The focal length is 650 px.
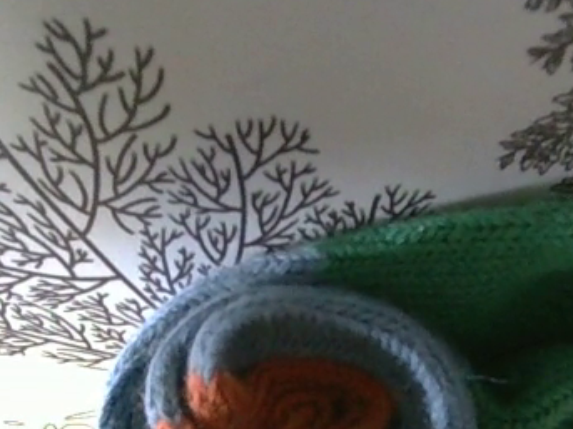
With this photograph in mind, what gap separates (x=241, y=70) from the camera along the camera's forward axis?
0.172 feet

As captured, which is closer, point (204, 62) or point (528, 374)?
point (204, 62)

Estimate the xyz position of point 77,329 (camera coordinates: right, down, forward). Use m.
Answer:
(-0.026, 0.014, 0.080)

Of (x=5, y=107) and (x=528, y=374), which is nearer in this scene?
(x=5, y=107)

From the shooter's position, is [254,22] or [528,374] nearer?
[254,22]

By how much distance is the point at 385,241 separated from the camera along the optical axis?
67mm

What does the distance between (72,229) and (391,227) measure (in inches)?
1.28

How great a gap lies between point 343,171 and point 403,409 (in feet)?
0.080

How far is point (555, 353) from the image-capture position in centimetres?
7.4

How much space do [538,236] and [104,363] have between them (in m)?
0.056

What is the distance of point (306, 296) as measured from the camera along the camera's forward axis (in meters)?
0.065

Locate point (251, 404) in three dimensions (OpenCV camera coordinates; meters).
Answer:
(-0.003, 0.018, 0.062)

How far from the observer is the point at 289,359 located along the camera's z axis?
0.065 metres

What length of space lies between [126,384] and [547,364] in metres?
0.046

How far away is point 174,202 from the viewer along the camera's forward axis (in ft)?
0.209

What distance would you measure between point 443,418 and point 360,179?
0.95 inches

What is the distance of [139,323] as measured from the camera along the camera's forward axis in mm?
79

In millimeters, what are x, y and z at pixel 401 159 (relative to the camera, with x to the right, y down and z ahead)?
(11, -5, 61)

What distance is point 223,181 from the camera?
0.062 meters

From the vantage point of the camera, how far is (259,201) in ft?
0.211
